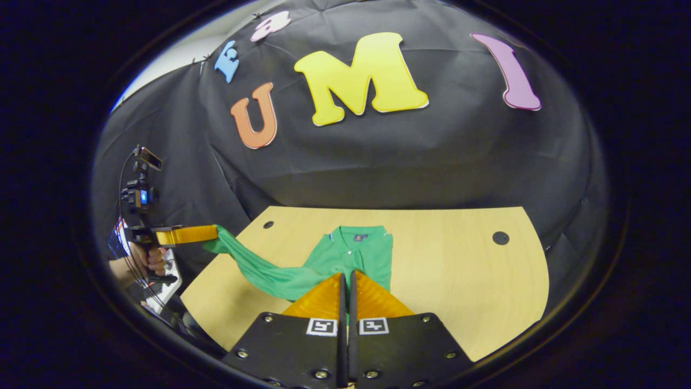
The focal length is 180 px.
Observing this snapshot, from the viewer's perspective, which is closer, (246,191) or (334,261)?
(334,261)

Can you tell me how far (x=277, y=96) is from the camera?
1.537ft

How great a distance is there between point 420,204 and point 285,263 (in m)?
0.457

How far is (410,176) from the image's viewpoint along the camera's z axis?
46.8 cm

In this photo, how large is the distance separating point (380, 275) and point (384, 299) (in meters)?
0.278

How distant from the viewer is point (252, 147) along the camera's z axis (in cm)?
62.5

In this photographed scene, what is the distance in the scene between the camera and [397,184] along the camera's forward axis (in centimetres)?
50.3

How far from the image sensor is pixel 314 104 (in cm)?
44.4

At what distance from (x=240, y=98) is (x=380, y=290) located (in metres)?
0.826

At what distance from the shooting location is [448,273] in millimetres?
290

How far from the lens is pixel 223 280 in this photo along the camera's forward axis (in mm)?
395

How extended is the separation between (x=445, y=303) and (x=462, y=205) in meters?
0.349

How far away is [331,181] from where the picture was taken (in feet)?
1.930

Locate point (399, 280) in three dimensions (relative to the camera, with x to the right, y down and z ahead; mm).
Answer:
(114, 195, 317)

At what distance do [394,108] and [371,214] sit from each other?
1.220 feet

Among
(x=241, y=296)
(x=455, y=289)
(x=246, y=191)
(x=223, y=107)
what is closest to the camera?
(x=455, y=289)

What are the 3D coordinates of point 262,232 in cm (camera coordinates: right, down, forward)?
(-32.6, 14.6, 60.6)

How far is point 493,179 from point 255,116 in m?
0.847

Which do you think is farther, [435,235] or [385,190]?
[385,190]

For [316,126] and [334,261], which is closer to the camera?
[334,261]

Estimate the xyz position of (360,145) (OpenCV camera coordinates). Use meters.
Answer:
(0.042, -0.175, 0.469)

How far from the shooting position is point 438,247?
366 mm

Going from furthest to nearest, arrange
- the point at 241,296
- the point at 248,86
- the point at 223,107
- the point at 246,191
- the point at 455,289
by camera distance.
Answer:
the point at 246,191, the point at 223,107, the point at 248,86, the point at 241,296, the point at 455,289
